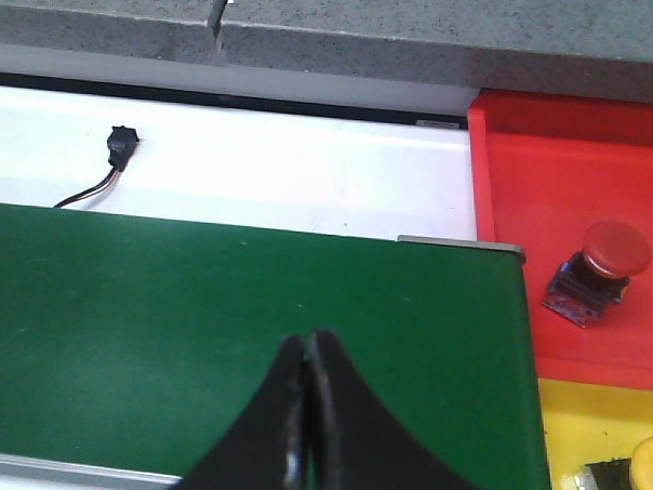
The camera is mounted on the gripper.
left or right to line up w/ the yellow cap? Right.
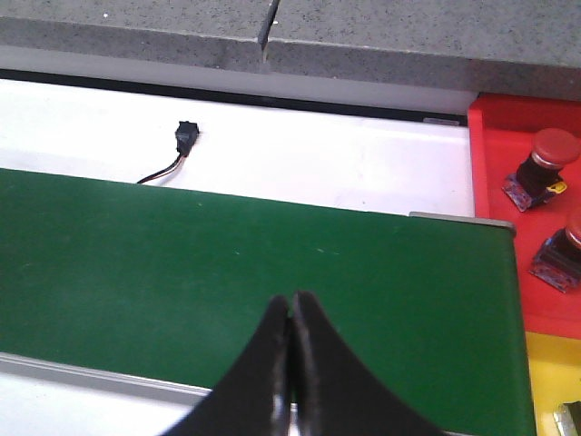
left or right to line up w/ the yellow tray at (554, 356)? Right.
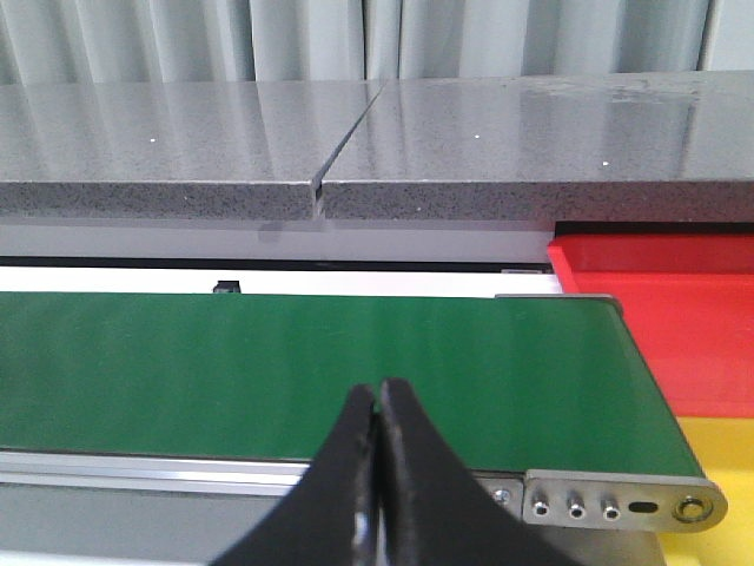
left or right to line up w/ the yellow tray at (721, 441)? Right.
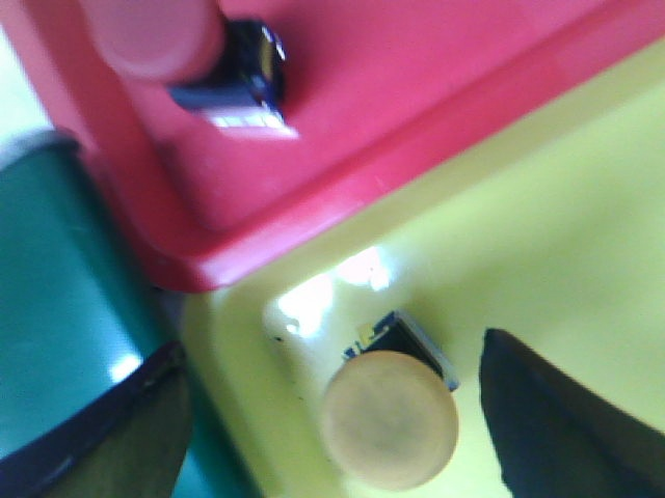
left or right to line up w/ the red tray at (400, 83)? Right.
